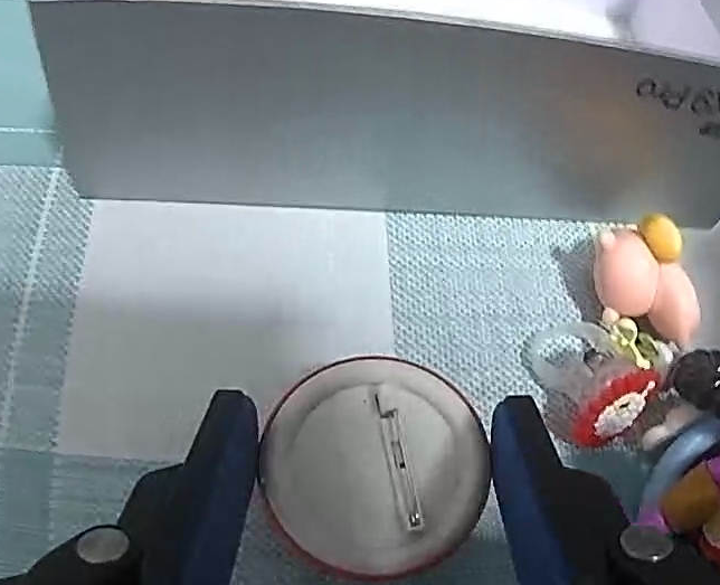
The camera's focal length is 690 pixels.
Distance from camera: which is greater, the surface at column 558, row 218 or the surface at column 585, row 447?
the surface at column 558, row 218
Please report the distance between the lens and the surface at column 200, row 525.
The camera is 8.5 cm from the surface at column 200, row 525.
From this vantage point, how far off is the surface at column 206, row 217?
16.4 cm, roughly.
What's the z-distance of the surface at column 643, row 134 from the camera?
Depth: 14.7 cm.
